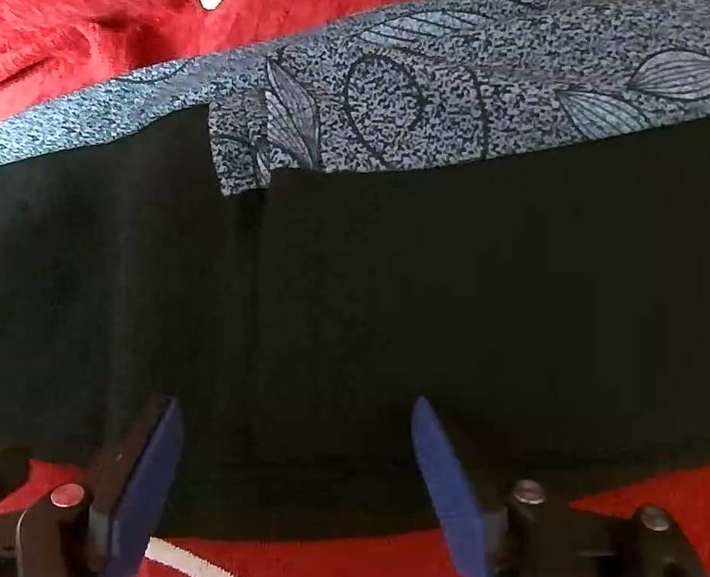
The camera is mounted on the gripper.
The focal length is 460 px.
- What is the distance between the camera and the spot at pixel (562,49)?
- Around 4.6 inches.
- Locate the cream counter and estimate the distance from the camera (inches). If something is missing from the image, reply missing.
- missing
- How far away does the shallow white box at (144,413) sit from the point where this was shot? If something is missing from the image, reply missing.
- missing
- Looking at this photo, what's the depth of the spot at pixel (475,361)?
- Around 4.7 inches.
- Give the 3D distance separating the blue-grey patterned waistband at (496,95) and the spot at pixel (215,33). If something is missing from the image, reply missing.
- Around 7.3 inches.
